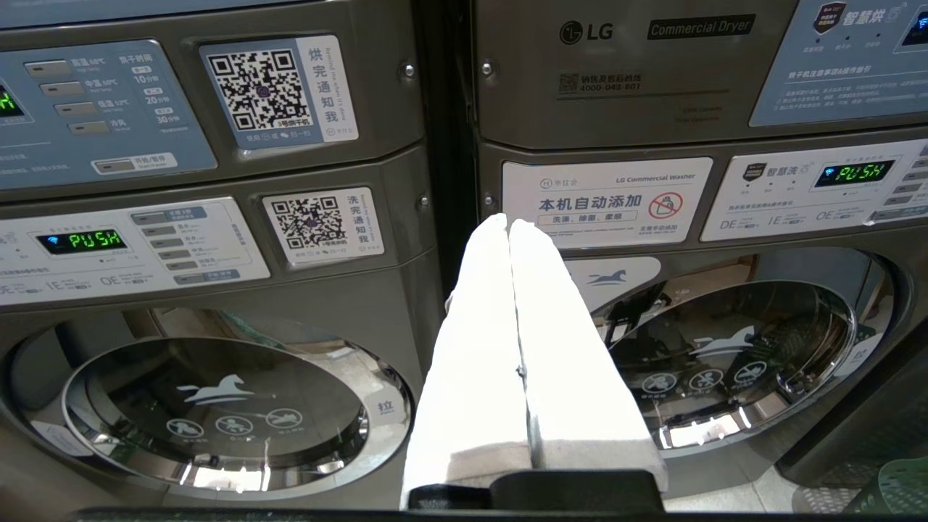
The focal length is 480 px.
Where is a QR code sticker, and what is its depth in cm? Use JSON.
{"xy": [259, 78], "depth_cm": 35.1}
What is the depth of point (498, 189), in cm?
46.6
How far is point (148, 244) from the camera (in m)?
0.442
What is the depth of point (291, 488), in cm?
85.6
